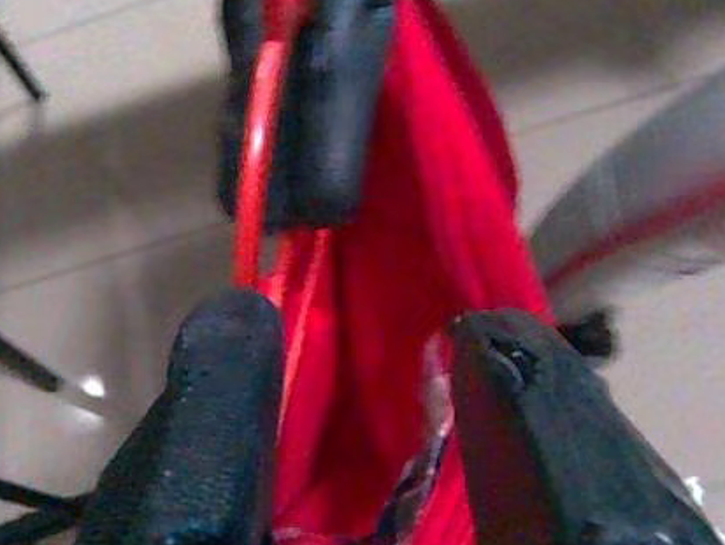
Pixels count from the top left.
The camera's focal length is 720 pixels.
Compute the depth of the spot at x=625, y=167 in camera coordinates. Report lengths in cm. 44.0 cm.
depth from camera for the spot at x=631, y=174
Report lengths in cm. Looks like 43.5 cm.
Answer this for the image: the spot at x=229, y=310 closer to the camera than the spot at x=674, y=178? yes
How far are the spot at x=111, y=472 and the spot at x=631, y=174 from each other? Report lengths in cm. Close to 42.2 cm.
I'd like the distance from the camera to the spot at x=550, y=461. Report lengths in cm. The spot at x=550, y=461 sits about 6.7 cm away.
